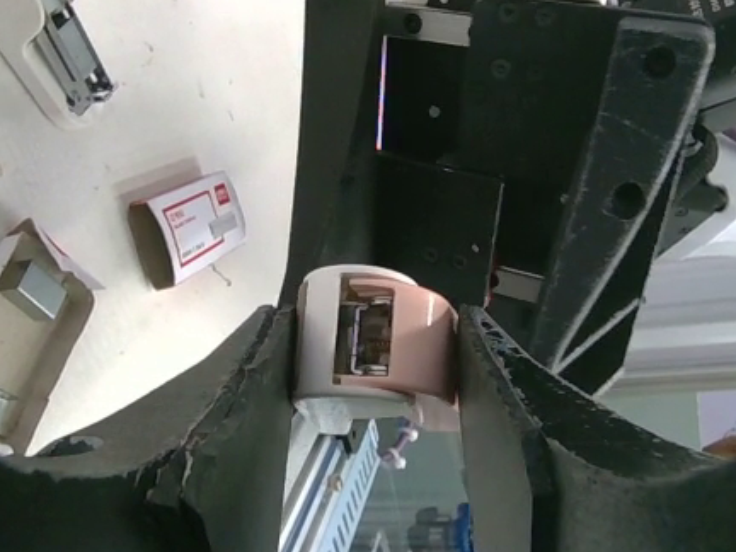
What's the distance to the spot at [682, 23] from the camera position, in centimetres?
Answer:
About 14.9 centimetres.
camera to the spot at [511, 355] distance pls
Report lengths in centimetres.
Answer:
Somewhere near 10.9 centimetres.
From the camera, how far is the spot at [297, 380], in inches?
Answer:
Somewhere near 5.1 inches.
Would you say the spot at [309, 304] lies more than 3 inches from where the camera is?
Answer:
Yes
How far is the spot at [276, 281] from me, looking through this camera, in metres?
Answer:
Close to 0.408 metres.
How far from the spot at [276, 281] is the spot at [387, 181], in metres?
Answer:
Best guess: 0.219 metres.
